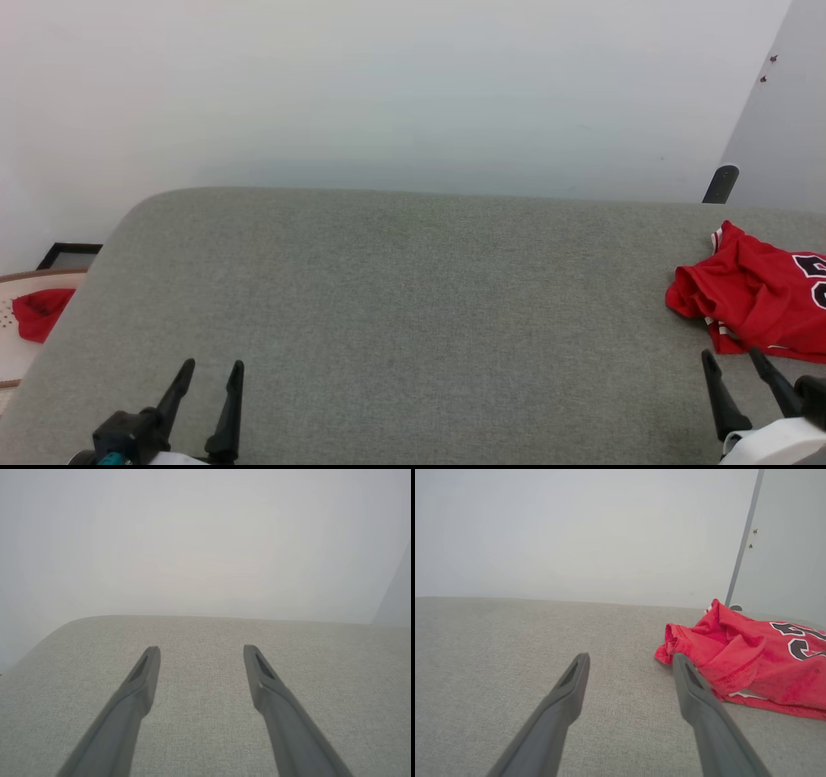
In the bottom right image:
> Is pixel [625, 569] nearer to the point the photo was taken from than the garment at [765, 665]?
nope
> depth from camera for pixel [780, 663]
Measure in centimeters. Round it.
~22 centimeters
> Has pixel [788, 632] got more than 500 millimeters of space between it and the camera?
nope
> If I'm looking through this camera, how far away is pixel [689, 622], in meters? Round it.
~0.38 meters
